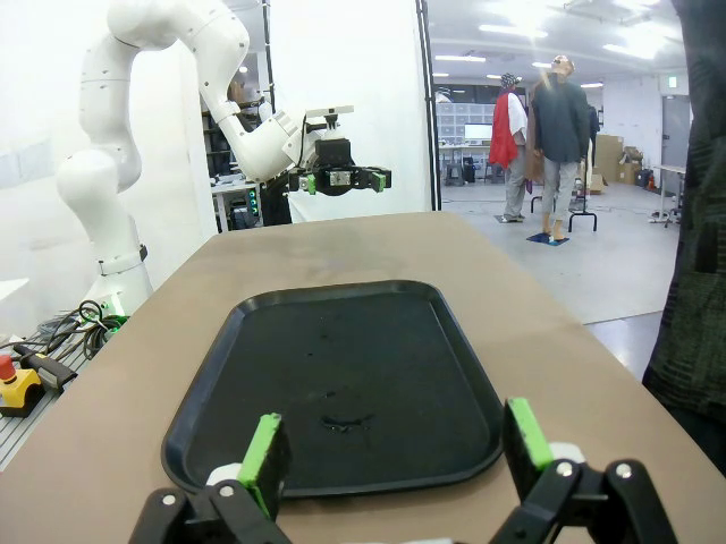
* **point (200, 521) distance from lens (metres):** 0.08
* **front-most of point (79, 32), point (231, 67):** point (231, 67)
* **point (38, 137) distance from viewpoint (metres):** 1.63
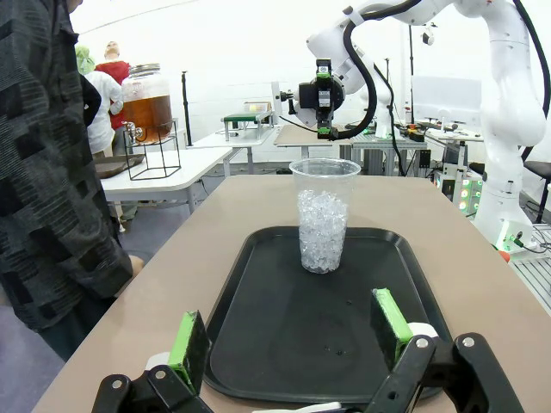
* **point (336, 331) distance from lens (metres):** 0.33
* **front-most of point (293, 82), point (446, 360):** point (446, 360)
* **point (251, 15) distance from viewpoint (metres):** 3.18
